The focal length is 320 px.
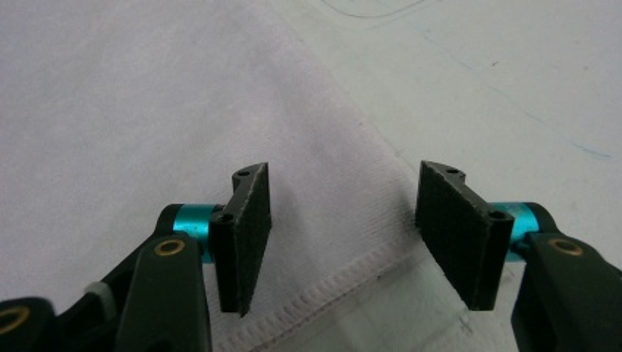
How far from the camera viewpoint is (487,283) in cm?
6.7

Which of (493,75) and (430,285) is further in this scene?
(493,75)

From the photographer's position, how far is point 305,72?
0.136 meters

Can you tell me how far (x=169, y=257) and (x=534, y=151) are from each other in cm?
13.4

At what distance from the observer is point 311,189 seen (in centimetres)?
10.5

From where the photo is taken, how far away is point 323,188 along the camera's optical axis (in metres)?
0.104

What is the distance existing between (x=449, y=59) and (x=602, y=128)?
68mm

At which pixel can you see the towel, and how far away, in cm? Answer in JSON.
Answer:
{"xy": [147, 110], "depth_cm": 14.2}

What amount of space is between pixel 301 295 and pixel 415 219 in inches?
1.58

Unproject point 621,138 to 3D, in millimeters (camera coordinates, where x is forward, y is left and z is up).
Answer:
(126, -123, 15)

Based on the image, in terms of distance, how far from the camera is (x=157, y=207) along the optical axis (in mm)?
111

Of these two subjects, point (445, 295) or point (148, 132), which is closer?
point (445, 295)

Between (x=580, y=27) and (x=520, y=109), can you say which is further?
(x=580, y=27)

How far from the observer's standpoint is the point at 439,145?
12.9 cm

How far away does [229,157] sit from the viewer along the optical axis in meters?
0.120

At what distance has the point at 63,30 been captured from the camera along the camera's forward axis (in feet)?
0.596

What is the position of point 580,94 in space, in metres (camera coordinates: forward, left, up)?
(0.138, -0.118, 0.035)

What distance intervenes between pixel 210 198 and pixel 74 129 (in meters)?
0.081
